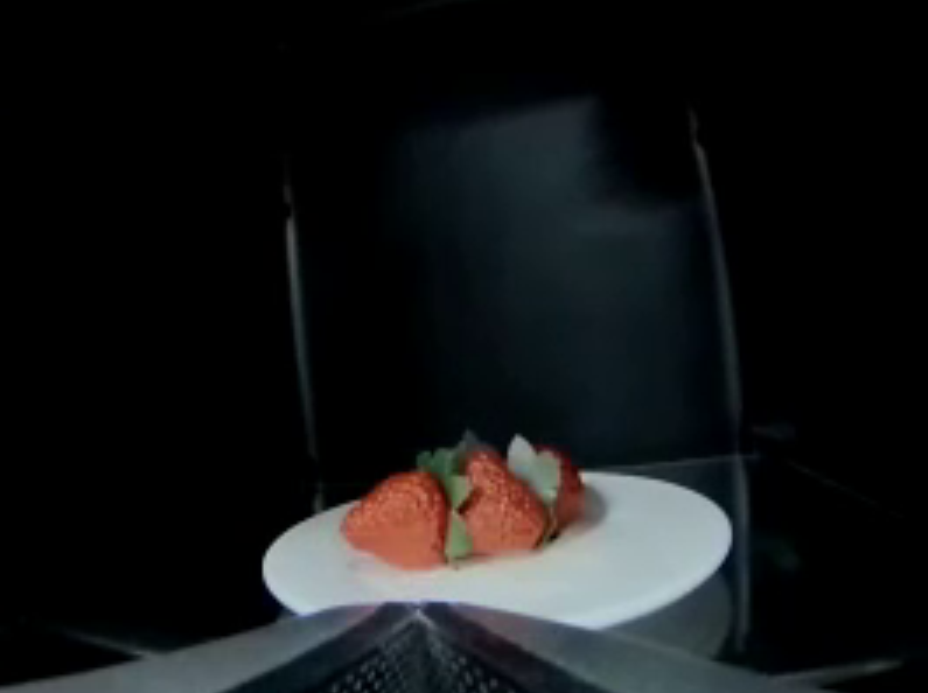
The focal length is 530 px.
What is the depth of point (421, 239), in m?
0.343
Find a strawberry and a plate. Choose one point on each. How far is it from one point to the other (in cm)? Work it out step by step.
Strawberry: pixel (397, 523), depth ≈ 16.1 cm
Plate: pixel (649, 544), depth ≈ 15.3 cm
Gap across the image ≈ 7.9 cm
Depth gap = 16.1 - 15.3 = 0.8 cm
Straight-line distance = sqrt(gap across the image^2 + depth gap^2) = sqrt(7.9^2 + 0.8^2) = 7.9 cm
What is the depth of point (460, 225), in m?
0.337
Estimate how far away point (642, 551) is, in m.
0.151
